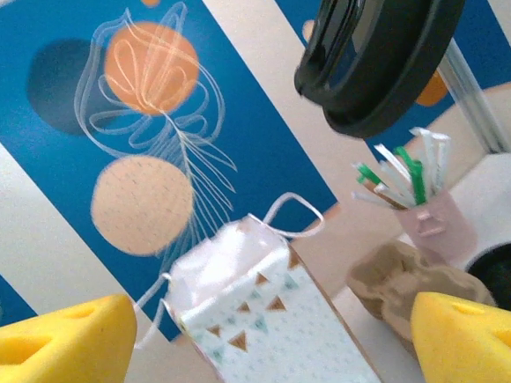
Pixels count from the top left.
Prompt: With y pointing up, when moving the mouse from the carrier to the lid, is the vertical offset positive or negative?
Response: positive

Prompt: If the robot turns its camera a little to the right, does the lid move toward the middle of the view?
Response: yes

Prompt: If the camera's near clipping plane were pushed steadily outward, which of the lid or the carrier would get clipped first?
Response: the lid

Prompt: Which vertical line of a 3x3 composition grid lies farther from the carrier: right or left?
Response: left

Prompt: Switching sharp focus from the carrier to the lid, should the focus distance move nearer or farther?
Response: nearer

